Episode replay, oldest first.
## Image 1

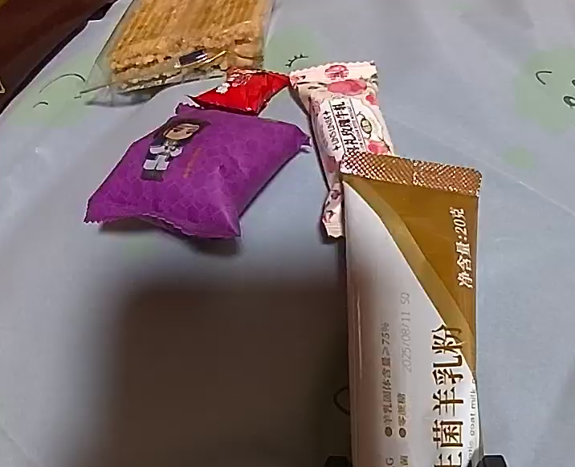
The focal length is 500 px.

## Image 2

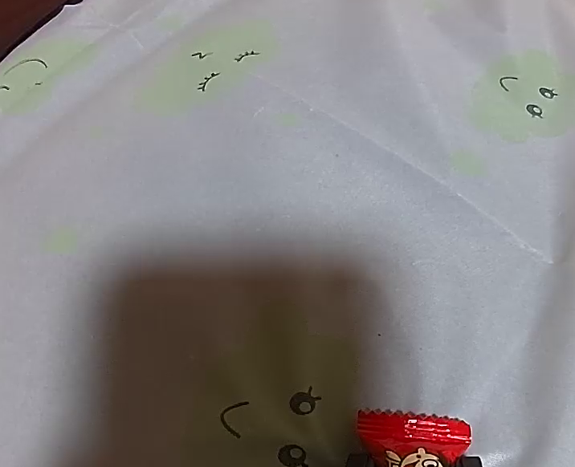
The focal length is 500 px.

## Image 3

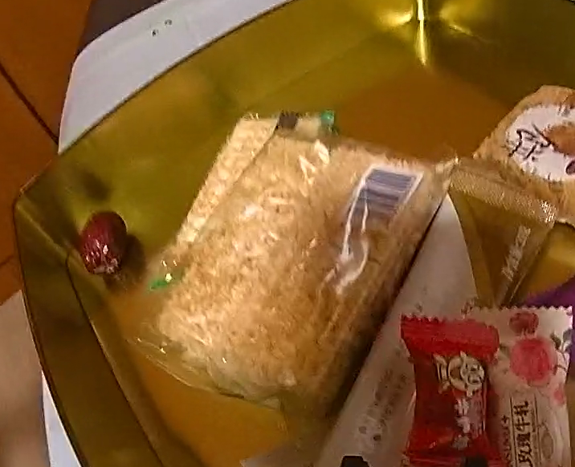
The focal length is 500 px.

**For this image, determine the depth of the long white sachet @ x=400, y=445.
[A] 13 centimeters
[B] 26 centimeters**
[A] 13 centimeters

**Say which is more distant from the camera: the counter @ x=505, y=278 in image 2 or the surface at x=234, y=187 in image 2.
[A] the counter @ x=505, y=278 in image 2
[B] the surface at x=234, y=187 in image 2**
[B] the surface at x=234, y=187 in image 2

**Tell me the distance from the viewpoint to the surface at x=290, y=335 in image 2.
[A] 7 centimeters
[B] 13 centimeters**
[B] 13 centimeters

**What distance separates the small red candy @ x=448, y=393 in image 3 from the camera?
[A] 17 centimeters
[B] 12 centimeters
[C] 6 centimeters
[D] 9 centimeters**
[B] 12 centimeters

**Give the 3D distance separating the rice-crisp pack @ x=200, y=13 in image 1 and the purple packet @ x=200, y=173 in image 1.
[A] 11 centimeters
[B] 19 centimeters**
[A] 11 centimeters

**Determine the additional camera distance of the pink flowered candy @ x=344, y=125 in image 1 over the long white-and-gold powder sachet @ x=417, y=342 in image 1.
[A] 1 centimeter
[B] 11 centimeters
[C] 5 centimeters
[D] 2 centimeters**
[C] 5 centimeters

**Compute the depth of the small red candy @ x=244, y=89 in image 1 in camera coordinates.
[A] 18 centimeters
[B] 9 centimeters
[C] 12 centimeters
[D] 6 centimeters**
[A] 18 centimeters

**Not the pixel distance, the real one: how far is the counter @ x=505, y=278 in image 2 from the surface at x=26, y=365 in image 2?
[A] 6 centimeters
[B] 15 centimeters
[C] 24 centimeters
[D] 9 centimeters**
[B] 15 centimeters

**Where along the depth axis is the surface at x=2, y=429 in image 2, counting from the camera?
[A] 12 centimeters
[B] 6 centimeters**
[A] 12 centimeters

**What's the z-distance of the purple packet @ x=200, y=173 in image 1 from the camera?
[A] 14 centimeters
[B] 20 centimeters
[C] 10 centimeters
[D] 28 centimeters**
[A] 14 centimeters

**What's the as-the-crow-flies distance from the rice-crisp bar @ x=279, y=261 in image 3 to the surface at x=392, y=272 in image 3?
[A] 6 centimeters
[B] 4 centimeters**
[B] 4 centimeters

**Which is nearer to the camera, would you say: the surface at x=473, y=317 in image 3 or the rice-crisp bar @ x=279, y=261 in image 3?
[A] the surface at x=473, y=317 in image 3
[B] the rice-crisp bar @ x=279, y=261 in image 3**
[A] the surface at x=473, y=317 in image 3

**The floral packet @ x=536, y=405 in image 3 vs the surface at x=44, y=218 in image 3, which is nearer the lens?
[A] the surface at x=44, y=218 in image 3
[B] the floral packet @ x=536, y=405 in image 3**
[B] the floral packet @ x=536, y=405 in image 3

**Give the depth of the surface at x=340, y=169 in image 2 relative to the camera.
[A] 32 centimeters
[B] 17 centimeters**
[B] 17 centimeters

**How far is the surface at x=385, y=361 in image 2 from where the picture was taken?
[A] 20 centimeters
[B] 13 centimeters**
[B] 13 centimeters

